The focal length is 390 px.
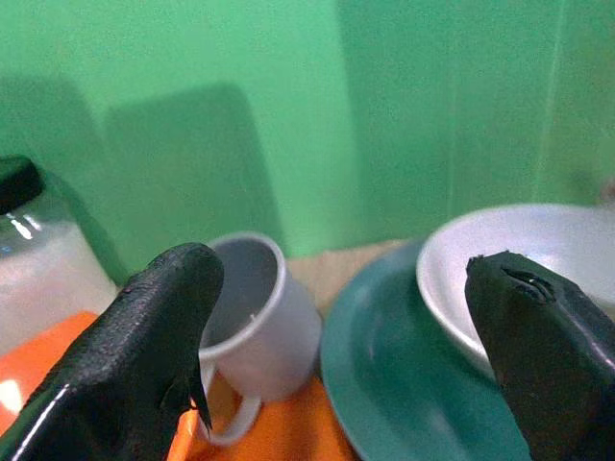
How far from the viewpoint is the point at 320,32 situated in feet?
0.96

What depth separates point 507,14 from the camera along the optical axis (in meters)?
0.29

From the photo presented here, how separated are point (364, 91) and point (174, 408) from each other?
0.947 feet

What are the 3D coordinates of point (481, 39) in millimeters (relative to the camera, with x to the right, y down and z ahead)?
(131, -146, 296)

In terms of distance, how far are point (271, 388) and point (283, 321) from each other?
51 millimetres

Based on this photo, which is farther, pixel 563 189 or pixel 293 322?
pixel 563 189

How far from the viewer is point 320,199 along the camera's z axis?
36.3 centimetres

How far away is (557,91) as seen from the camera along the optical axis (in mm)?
318

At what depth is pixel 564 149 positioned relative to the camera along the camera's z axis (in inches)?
13.54

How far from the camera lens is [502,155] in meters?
0.34

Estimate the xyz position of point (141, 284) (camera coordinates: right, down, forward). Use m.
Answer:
(-0.032, 0.010, 0.073)

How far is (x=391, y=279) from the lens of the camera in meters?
0.29

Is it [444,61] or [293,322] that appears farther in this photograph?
[444,61]

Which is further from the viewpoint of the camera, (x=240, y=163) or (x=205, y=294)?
(x=240, y=163)

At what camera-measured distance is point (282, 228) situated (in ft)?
1.24

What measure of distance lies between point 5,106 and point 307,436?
34.3 centimetres

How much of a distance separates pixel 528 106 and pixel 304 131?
7.40 inches
